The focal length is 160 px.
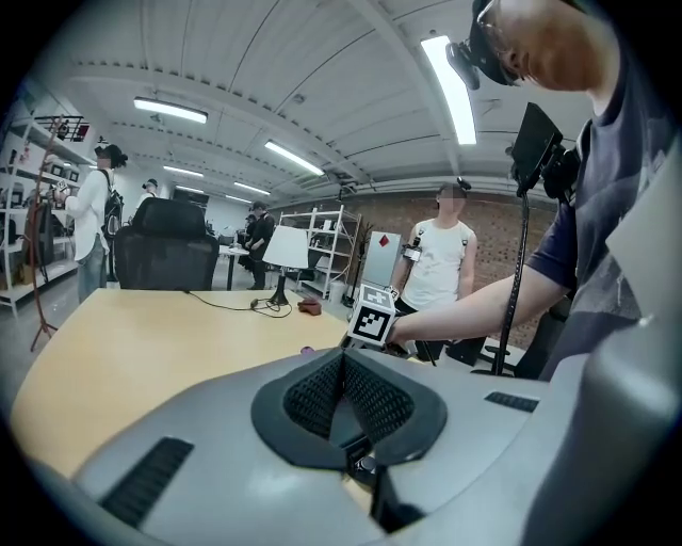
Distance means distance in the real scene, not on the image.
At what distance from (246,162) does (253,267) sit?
2674 millimetres

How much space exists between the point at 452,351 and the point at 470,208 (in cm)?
224.4

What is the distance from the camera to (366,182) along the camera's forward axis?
332.5 cm

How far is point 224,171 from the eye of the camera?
3691 millimetres

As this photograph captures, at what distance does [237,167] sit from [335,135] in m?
3.116

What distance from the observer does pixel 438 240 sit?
760mm

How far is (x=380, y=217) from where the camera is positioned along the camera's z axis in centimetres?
327.2

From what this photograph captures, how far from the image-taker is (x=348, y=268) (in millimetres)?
3575

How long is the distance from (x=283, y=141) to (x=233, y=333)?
3350 mm

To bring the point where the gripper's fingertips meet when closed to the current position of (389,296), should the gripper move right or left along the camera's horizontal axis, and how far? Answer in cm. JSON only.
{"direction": "right", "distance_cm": 8.4}

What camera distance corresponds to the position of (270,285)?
3.169 metres

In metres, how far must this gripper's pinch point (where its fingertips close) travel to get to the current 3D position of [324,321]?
0.591

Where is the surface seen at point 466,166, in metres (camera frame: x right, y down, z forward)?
(2.057, -1.723, 1.971)

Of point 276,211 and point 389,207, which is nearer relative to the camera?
point 389,207

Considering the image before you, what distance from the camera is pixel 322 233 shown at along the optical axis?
3672 millimetres

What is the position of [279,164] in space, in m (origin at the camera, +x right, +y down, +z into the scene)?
(-1.516, -2.633, 3.400)

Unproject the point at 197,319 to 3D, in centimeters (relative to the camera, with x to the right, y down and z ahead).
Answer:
(-47.6, 16.0, 41.7)

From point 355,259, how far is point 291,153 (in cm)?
241.1

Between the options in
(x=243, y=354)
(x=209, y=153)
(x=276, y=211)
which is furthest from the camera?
(x=276, y=211)

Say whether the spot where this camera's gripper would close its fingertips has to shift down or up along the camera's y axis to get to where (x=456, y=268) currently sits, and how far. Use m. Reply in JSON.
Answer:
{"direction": "up", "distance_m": 0.070}

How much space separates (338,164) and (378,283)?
7.773 feet

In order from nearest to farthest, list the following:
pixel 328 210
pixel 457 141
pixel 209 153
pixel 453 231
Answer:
pixel 453 231 → pixel 457 141 → pixel 209 153 → pixel 328 210

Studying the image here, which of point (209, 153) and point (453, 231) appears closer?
point (453, 231)

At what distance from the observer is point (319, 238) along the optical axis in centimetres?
398.3

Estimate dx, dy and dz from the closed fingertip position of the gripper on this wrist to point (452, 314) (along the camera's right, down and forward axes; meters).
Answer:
(0.185, 0.021, 0.132)

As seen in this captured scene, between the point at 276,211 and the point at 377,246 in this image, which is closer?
the point at 377,246

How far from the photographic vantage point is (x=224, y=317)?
488mm
